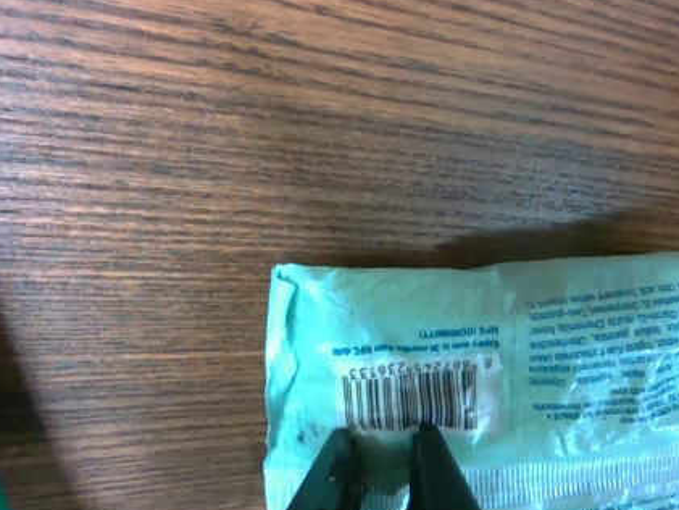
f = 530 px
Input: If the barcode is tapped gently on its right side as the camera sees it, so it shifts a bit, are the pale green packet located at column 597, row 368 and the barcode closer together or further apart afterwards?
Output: further apart
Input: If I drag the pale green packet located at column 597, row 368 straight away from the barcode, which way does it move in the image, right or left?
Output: right
